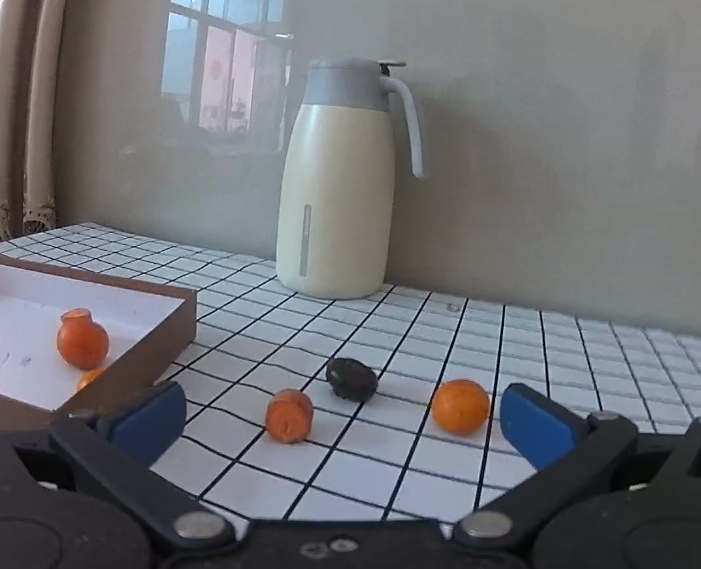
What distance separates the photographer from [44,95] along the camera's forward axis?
699 millimetres

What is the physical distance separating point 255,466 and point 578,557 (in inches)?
9.74

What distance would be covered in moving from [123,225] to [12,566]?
0.830m

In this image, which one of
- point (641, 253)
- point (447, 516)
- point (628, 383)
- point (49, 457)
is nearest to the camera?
point (49, 457)

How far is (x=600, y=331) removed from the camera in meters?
0.524

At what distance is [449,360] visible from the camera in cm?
43.2

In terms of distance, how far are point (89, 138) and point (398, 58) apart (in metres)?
0.570

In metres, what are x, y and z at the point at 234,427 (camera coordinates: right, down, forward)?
(-0.075, 0.094, 0.304)

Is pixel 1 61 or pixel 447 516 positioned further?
pixel 1 61

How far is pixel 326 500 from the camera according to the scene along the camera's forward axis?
0.248m

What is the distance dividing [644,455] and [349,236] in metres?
0.466

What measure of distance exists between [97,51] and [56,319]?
586mm

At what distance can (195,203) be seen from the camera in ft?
2.363

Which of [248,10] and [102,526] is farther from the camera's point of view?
[248,10]

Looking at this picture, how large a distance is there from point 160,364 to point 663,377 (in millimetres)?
464

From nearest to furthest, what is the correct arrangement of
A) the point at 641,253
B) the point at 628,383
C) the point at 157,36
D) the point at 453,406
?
the point at 453,406 → the point at 628,383 → the point at 641,253 → the point at 157,36

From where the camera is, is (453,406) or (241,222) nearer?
(453,406)

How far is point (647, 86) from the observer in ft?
1.580

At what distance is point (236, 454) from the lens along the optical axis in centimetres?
27.8

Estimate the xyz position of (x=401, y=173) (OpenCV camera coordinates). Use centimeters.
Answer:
(6.5, -14.1, 60.8)

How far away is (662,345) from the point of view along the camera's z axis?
0.488 m

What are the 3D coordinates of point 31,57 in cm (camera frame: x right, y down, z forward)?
(-57.7, -40.7, 67.0)

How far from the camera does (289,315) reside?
500 mm
